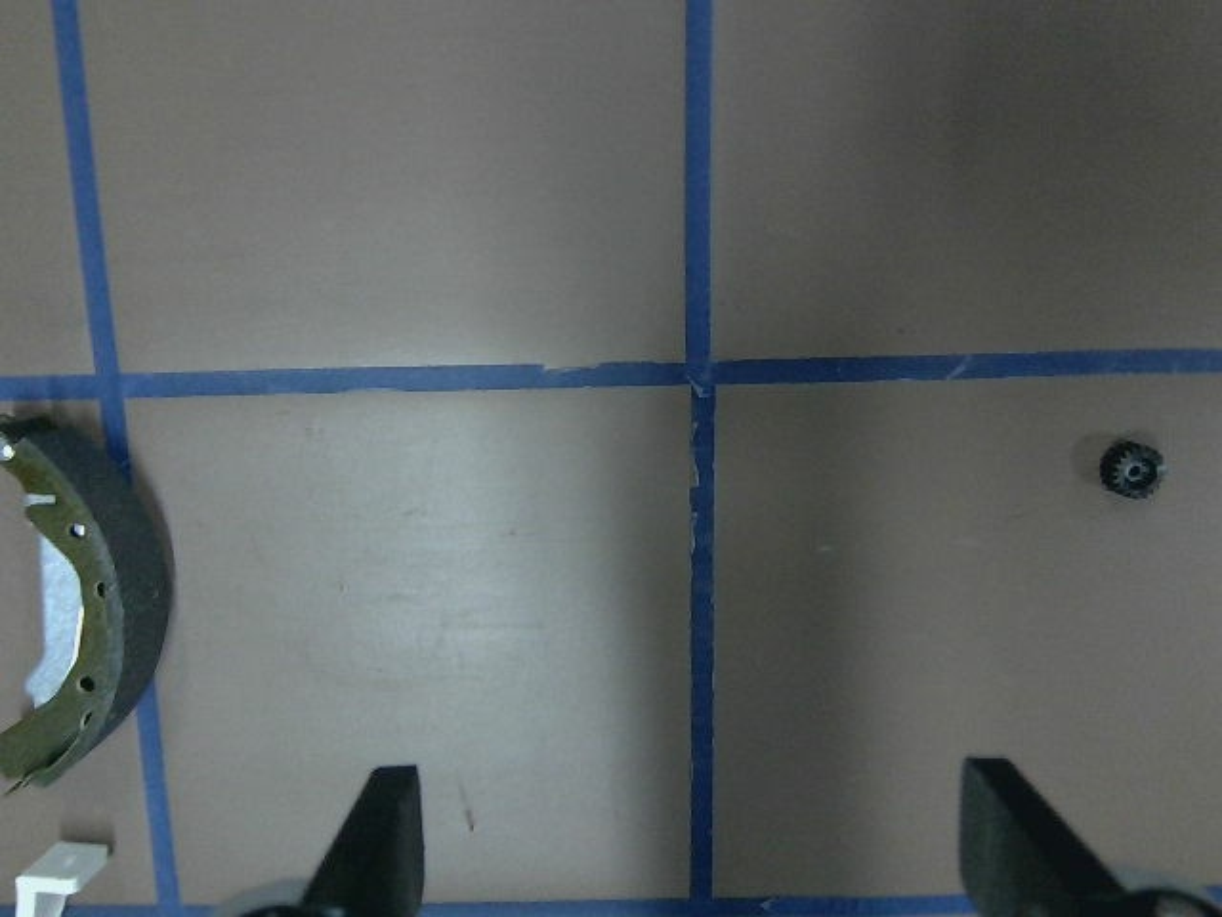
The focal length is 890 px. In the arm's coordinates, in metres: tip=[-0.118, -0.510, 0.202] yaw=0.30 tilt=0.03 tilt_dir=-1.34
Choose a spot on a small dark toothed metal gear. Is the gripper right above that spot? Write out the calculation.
Small dark toothed metal gear: pixel (1131, 467)
Where the gripper would land: (650, 526)
Error right in the image ~ 0.194 m
Error up in the image ~ 0.024 m
Image right, in the arm's axes = (cos(yaw), sin(yaw)) = (cos(0.30), sin(0.30)) = (0.955, 0.296)
Image up, in the arm's axes = (-sin(yaw), cos(yaw)) = (-0.296, 0.955)
Move = error right * image right + error up * image up = 0.194 * (0.955, 0.296) + 0.024 * (-0.296, 0.955) = (0.178, 0.080) m
New position = tip + move = (-0.118, -0.510) + (0.178, 0.080) = (0.060, -0.430) m
Distance to move = sqrt(0.178**2 + 0.080**2) = 0.195 m
Lined up (within 0.02 m)? 0.195 >= 0.02, so no
